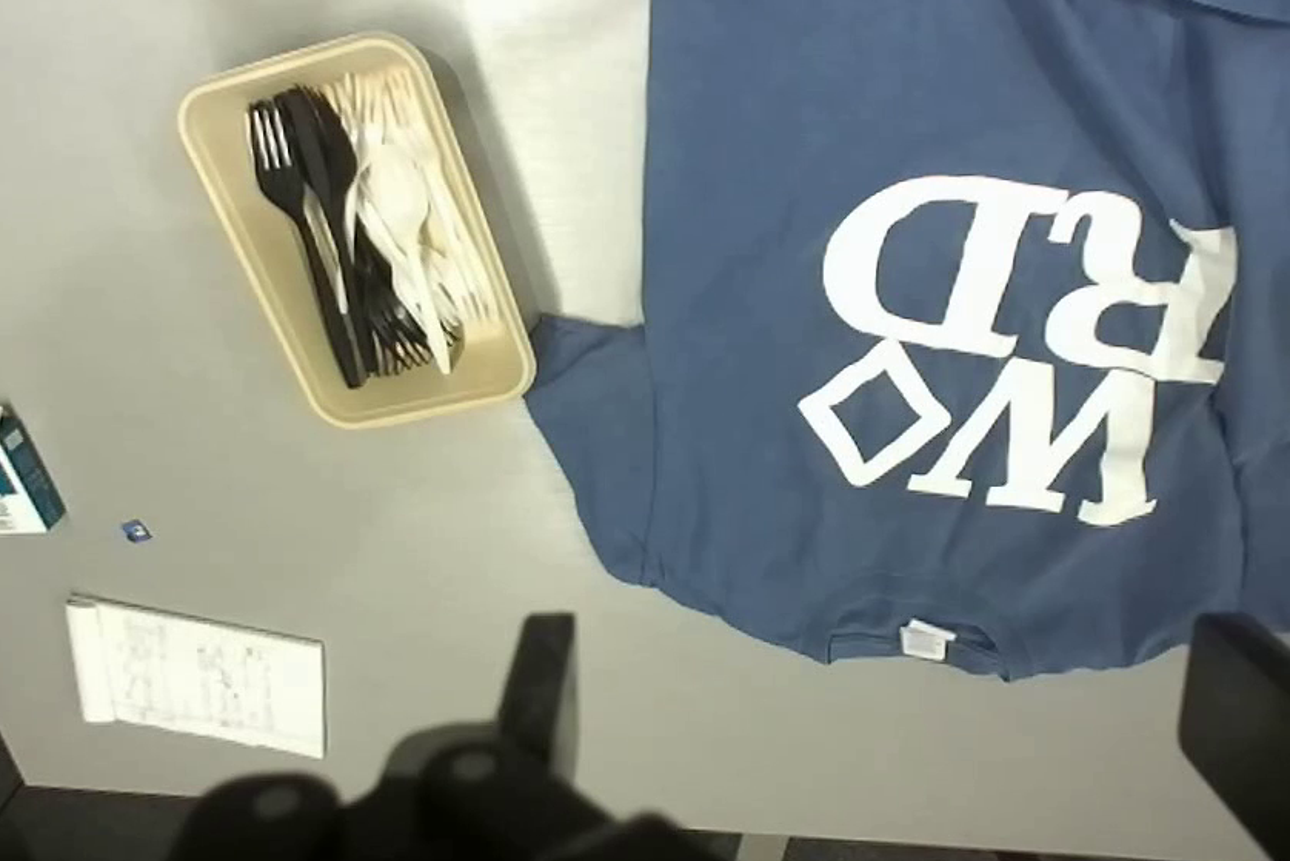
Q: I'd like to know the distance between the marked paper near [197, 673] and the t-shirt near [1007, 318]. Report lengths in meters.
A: 0.70 meters
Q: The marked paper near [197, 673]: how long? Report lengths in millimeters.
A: 217 millimeters
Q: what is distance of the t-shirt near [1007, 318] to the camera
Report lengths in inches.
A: 27 inches
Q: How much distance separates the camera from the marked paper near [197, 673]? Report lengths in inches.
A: 37 inches
